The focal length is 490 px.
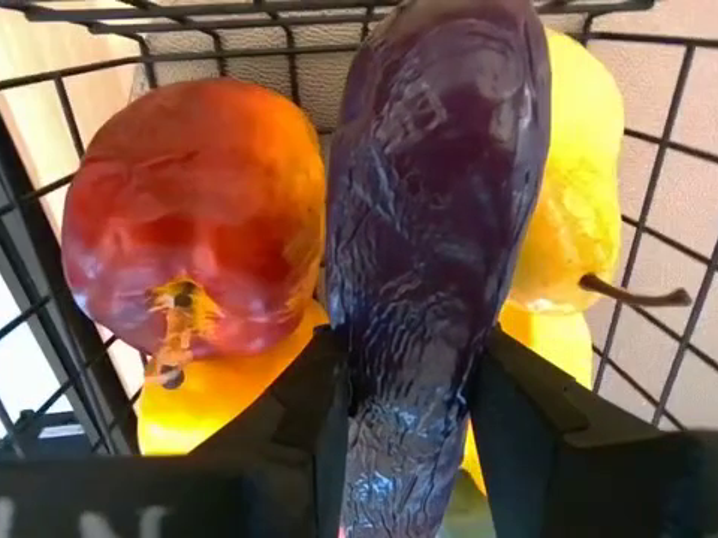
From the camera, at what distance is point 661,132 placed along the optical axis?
18.5 cm

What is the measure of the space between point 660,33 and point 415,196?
0.15m

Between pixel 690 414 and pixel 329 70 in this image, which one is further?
pixel 690 414

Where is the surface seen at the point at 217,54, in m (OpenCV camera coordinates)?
(-0.049, -0.075, 0.165)

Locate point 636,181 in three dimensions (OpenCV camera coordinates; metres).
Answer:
(0.113, -0.036, 0.198)

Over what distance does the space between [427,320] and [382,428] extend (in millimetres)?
26

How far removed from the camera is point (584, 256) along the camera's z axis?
0.14 m

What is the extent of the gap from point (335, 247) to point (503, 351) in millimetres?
36

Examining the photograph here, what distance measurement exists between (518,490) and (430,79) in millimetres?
61

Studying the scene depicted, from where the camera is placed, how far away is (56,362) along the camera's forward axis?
227mm

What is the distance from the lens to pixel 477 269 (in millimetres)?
83

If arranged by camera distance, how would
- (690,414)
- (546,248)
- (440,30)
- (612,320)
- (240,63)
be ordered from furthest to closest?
(690,414)
(612,320)
(240,63)
(546,248)
(440,30)

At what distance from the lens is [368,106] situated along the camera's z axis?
0.08 m

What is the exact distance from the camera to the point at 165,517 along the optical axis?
34mm

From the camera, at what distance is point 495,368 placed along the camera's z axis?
84 millimetres

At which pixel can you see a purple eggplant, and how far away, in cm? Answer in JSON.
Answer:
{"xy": [431, 238], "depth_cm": 8.1}

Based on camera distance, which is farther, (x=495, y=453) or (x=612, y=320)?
(x=612, y=320)

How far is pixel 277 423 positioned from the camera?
63 millimetres
